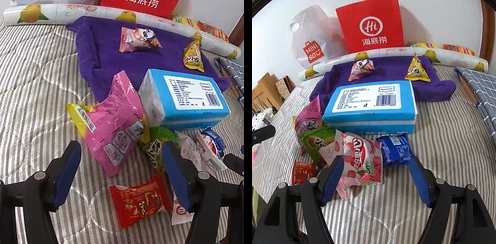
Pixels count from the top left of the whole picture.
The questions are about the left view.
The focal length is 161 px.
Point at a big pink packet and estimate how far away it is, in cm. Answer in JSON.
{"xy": [113, 122], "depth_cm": 17.9}
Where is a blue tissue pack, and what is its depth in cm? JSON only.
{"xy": [186, 98], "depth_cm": 22.8}
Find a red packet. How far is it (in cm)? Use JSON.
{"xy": [140, 203], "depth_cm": 15.7}
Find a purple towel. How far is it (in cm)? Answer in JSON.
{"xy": [103, 44], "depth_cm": 34.1}
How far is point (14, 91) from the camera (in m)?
0.219
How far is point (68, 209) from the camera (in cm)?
14.9
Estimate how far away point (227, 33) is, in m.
0.645
